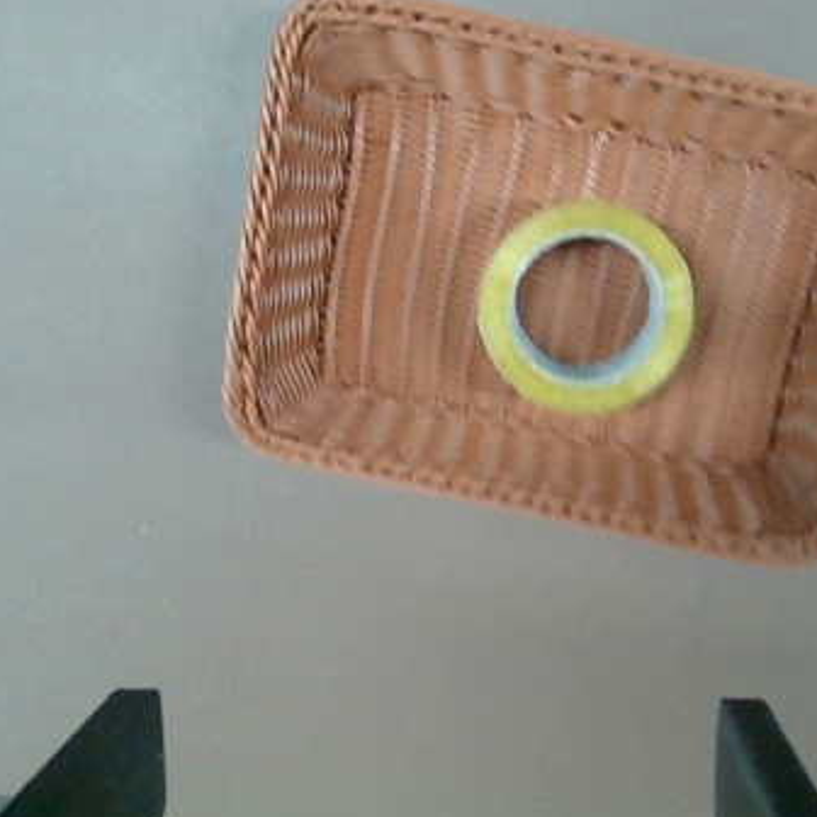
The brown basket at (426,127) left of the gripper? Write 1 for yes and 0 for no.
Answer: 1
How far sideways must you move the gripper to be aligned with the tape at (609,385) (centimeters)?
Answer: 6.7 centimeters to the right
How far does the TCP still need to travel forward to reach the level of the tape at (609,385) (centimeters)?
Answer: ~34.0 centimeters
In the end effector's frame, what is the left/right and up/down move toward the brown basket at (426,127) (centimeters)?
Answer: 3.2 centimeters to the left, 17.9 centimeters up
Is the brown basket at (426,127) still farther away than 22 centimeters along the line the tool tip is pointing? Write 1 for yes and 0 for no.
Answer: 1
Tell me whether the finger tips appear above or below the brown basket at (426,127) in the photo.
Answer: below
